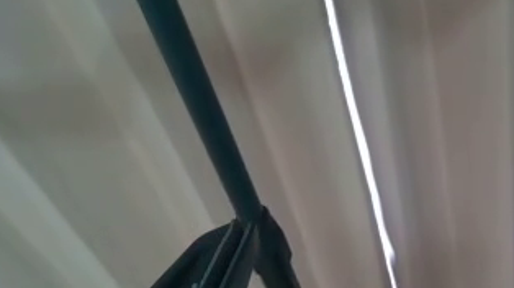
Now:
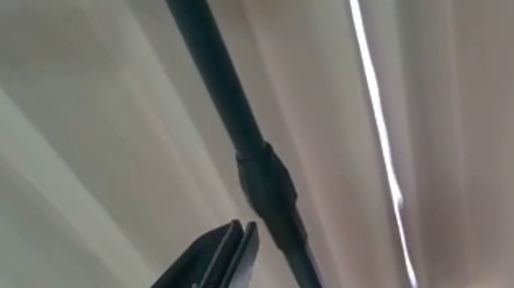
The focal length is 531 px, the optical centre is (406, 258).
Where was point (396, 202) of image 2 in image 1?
[389, 258]
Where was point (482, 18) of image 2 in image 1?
[464, 88]
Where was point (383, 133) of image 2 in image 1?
[375, 194]
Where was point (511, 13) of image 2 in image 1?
[491, 83]
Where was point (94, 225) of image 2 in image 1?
[95, 286]
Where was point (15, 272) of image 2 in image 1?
out of view
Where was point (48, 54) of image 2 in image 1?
[60, 128]
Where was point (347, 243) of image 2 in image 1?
out of view
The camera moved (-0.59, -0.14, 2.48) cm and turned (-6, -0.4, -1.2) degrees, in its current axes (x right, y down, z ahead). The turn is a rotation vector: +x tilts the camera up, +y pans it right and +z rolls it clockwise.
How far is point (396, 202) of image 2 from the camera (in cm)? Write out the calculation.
Same point in image 1: (389, 258)
Lens distortion: small
Corrected for the turn = (389, 258) rotated by (6, 0.4, 1.2) degrees = (393, 202)
Parallax in x = 393 - 396 = -3 px, too small to triangulate
Depth by eye ≈ 81.9 cm
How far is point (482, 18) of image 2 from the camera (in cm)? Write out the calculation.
Same point in image 1: (464, 88)
Lens distortion: small
Corrected for the turn = (464, 88) rotated by (6, 0.4, 1.2) degrees = (474, 26)
Parallax in x = 474 - 482 = -8 px, too small to triangulate
Depth by eye ≈ 61.5 cm
